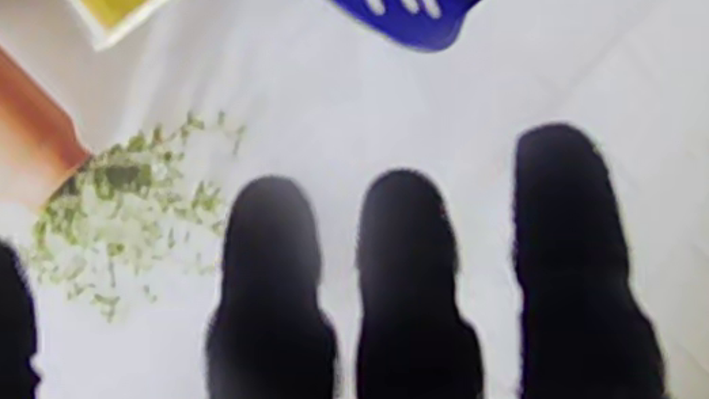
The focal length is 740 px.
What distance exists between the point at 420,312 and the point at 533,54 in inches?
16.98

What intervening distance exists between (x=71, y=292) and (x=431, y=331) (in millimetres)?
473

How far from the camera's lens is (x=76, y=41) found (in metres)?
0.494

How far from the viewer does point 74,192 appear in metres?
0.515

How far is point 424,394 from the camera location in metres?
0.106

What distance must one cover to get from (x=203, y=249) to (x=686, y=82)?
36.0cm

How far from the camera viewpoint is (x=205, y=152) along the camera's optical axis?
0.521 metres

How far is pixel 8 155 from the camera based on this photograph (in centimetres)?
50.4

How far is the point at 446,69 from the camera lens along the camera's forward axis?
519mm

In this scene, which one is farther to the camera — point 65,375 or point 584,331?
point 65,375

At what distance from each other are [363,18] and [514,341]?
34.8 centimetres

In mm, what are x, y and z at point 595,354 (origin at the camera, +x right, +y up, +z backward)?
(32, -21, -103)

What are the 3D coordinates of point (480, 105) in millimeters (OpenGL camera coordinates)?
(87, 67, -525)

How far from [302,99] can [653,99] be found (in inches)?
9.67

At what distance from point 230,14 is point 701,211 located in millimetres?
368

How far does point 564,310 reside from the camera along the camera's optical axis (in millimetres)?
108

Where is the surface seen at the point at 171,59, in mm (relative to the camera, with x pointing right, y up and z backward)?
(-128, 98, -505)

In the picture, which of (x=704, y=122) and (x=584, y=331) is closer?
(x=584, y=331)

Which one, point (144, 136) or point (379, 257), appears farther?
point (144, 136)

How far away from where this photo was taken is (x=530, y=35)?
511 millimetres

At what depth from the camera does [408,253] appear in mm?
122
